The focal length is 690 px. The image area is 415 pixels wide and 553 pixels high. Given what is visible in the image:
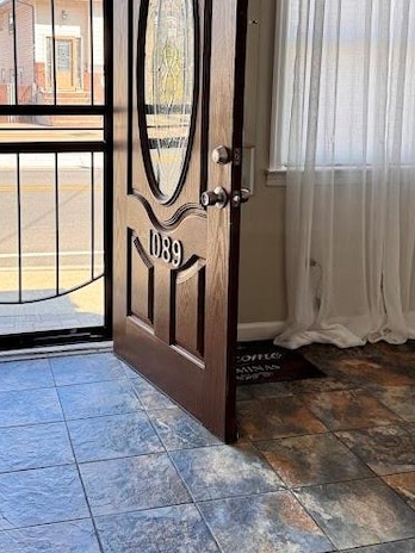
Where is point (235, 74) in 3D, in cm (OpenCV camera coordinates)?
(9, -66, 223)

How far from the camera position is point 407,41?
3.20 m

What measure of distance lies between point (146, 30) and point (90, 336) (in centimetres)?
150

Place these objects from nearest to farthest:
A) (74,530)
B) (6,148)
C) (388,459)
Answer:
(74,530)
(388,459)
(6,148)

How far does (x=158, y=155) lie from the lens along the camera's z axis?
9.16ft

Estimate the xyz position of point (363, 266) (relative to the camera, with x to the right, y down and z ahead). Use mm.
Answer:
(760, -57, 3486)

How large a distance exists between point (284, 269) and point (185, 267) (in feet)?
3.04

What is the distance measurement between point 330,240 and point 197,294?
1.02 m

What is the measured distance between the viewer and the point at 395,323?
356cm

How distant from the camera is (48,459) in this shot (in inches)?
95.0

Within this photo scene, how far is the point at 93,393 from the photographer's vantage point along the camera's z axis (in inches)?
114

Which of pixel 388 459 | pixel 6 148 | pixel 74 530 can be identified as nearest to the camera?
pixel 74 530

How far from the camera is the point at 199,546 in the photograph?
203 cm

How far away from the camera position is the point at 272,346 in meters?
3.45

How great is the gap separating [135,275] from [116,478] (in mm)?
980

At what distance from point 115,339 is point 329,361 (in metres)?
1.00

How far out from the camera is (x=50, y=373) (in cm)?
306

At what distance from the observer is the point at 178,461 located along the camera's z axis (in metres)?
2.42

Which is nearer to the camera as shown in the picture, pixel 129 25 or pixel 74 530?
pixel 74 530

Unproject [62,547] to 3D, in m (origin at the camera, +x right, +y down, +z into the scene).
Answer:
(-0.40, 0.74, 2.00)

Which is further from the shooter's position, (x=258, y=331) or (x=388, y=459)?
(x=258, y=331)

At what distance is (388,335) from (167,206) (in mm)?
1460
